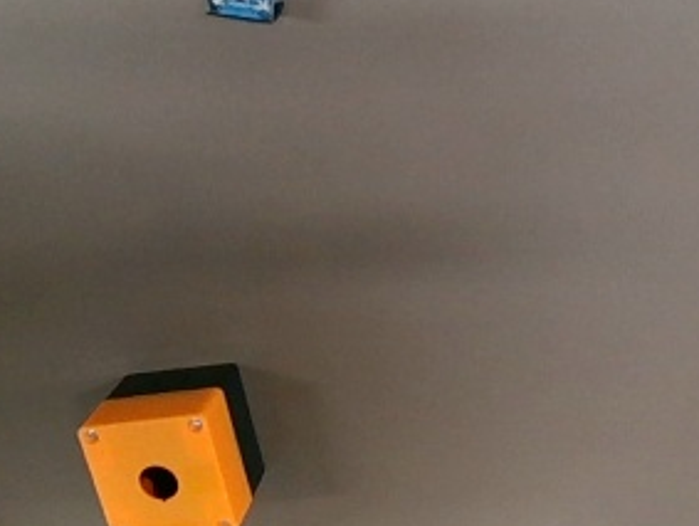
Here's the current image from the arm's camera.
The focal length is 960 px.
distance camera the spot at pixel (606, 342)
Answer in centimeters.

About 54.2 cm.

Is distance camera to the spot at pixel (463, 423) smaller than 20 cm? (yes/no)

No.

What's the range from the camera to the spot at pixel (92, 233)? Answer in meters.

About 0.576 m.

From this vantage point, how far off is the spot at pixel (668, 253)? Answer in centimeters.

About 51.6 cm.

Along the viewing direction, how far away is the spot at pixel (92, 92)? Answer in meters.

About 0.547 m.

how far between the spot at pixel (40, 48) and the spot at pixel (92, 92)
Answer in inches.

About 1.3 in.

